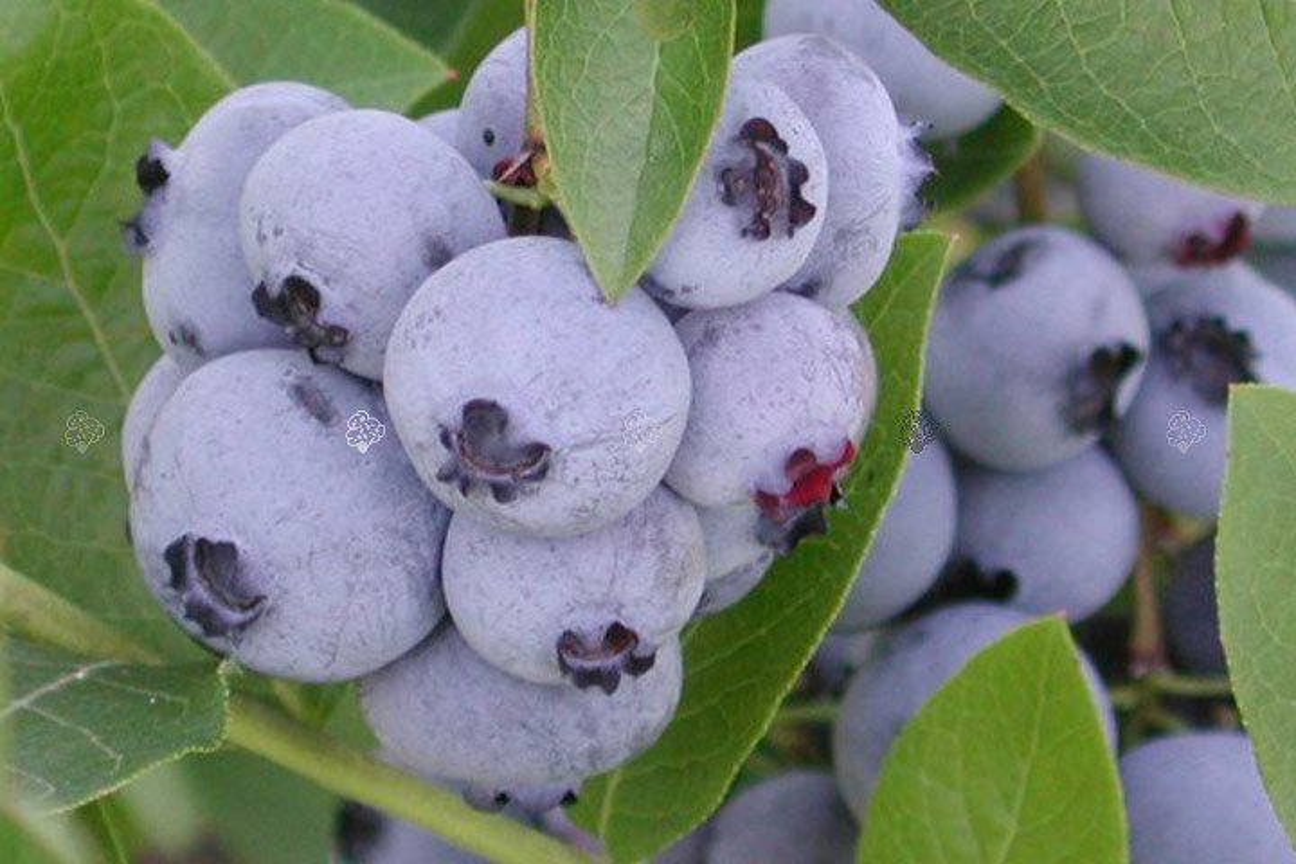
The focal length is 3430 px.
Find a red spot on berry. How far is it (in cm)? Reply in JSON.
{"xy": [805, 485], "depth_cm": 16.3}
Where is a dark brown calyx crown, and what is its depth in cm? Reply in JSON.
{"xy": [765, 182], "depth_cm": 16.0}
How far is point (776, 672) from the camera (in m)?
0.19
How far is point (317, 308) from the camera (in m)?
0.16
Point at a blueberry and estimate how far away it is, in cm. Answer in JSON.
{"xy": [287, 522], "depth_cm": 16.4}
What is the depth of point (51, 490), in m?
0.20
